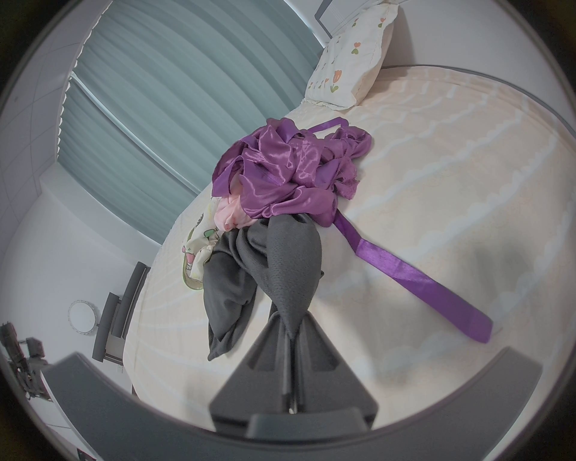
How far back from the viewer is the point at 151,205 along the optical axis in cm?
168.8

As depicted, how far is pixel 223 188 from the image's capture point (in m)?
0.222

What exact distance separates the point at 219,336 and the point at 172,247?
2.854 feet

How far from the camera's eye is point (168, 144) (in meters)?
1.182

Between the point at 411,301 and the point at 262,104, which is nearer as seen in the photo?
the point at 411,301

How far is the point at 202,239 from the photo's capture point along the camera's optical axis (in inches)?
9.89

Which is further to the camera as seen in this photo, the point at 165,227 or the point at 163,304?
the point at 165,227

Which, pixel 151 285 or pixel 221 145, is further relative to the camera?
pixel 221 145

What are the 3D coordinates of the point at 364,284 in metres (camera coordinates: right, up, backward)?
(0.070, -0.049, -0.128)

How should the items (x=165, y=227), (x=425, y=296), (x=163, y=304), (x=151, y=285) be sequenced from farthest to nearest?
(x=165, y=227) > (x=151, y=285) > (x=163, y=304) > (x=425, y=296)

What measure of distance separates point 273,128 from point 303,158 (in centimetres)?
6.1

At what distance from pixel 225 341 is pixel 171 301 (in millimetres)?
374

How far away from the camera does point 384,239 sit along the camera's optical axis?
0.448ft

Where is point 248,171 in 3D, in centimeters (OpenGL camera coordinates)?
(-4.8, 7.2, -18.1)

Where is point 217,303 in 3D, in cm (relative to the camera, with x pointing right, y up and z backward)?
(-8.8, -9.2, -17.5)

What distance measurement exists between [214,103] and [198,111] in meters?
0.168

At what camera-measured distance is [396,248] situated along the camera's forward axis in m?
0.124

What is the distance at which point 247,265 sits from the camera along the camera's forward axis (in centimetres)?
17.2

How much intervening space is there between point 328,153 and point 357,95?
34.8 cm

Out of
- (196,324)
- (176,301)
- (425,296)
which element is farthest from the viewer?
(176,301)

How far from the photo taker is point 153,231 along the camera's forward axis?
2.052 metres

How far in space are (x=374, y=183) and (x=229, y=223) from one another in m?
0.211

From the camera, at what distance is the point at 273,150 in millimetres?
182
